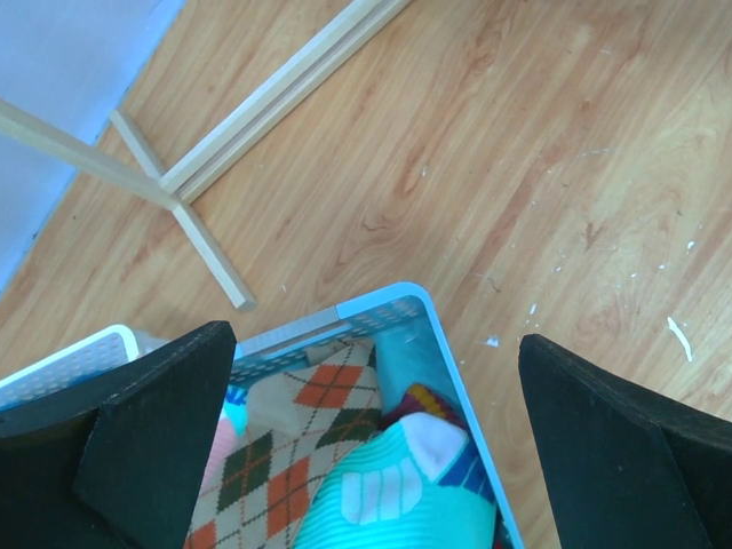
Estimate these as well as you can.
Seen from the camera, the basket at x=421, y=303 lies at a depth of 0.35 m.
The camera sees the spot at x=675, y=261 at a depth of 0.37 m.
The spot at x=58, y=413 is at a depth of 0.08 m.
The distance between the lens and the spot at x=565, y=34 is 0.42 m.
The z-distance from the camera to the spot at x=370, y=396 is 0.36 m.
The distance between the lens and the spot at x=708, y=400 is 0.34 m.
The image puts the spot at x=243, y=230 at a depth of 0.48 m.
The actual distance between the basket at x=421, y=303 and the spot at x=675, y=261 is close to 0.20 m.
